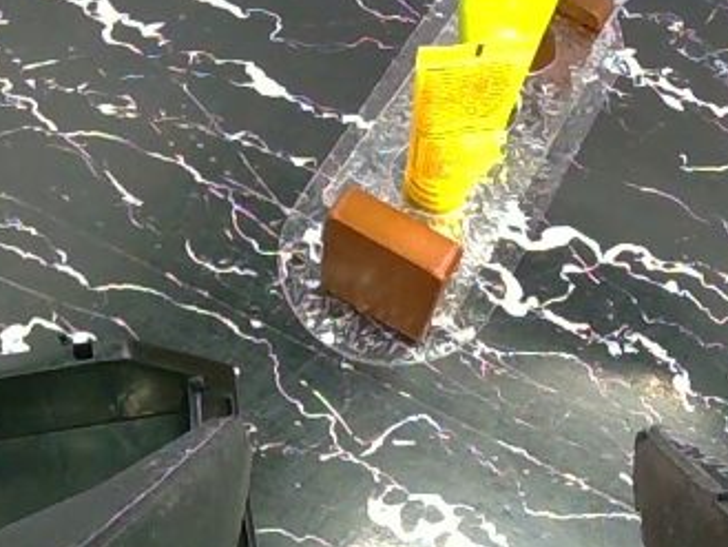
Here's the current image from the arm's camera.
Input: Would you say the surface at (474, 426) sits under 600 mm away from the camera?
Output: yes
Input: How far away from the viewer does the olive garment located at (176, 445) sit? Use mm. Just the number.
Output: not in the image
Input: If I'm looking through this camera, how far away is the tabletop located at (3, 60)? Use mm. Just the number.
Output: 488
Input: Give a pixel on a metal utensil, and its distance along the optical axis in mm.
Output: no metal utensil in view
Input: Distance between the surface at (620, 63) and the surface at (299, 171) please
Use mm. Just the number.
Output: 215
